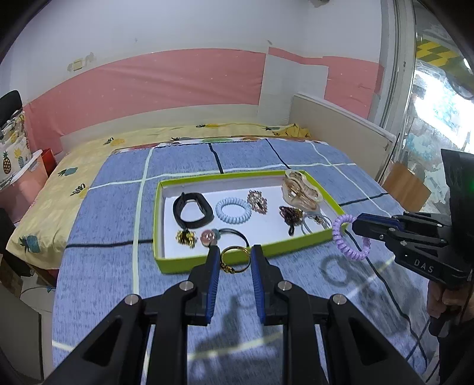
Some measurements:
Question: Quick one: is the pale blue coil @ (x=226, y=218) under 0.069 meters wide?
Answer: yes

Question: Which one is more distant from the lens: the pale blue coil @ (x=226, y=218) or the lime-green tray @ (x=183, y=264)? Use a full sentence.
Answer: Of the pale blue coil @ (x=226, y=218) and the lime-green tray @ (x=183, y=264), the more distant from the viewpoint is the pale blue coil.

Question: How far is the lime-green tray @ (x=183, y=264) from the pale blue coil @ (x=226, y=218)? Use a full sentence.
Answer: Between the lime-green tray @ (x=183, y=264) and the pale blue coil @ (x=226, y=218), the distance is 0.100 meters.

